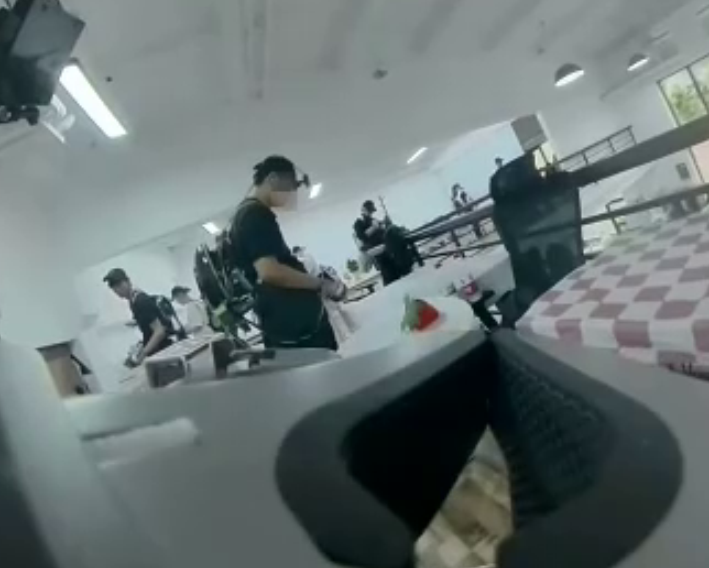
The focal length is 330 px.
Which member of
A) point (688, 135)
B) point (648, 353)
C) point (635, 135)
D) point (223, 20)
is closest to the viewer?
point (648, 353)

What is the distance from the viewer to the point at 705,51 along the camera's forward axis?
2.75 meters

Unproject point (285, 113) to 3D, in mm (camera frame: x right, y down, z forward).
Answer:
(-1137, -2347, 4641)

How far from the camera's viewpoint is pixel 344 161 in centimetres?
511.9

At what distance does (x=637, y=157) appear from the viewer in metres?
0.87

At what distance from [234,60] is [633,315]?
14.605 feet

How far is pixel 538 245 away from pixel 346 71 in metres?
4.43

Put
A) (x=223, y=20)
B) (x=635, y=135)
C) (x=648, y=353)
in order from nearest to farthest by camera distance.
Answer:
(x=648, y=353)
(x=223, y=20)
(x=635, y=135)

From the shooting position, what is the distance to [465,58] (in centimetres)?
451.8

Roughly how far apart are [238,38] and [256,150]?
1.82 meters

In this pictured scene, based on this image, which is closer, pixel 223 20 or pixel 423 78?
pixel 223 20

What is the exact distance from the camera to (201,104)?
4.23 m

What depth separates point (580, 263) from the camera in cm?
117.9

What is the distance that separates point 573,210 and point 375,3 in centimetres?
373.5

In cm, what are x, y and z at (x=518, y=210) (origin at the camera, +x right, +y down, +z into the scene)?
(76.6, -32.8, 144.1)

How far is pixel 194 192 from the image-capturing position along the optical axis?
16.422 ft

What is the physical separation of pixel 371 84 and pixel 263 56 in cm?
178.2

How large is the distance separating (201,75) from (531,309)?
439.5 cm

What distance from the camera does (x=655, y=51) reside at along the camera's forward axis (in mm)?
3416

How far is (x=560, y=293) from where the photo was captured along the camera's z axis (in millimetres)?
927

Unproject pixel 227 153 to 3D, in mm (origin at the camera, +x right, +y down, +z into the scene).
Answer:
(-1908, -1737, 4795)

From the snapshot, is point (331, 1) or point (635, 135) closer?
point (331, 1)
